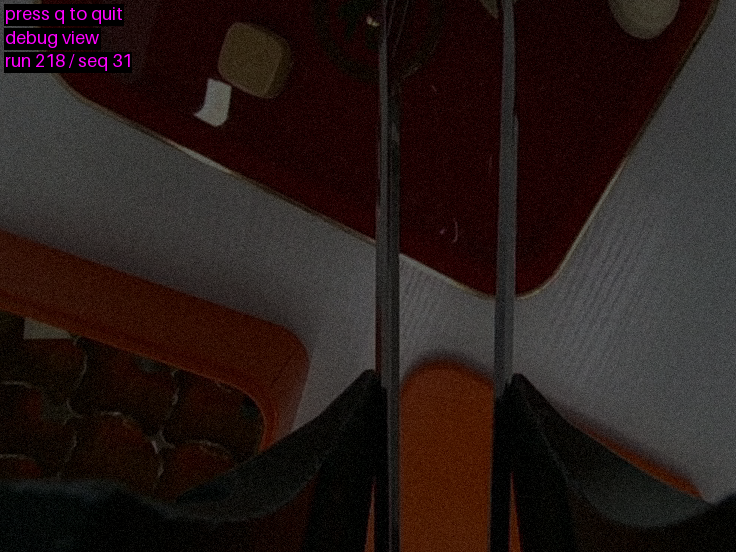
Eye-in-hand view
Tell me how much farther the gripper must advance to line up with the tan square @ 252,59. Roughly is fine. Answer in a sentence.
The tan square @ 252,59 is 15 centimeters ahead.
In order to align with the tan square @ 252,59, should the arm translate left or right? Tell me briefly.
Confirmed: left.
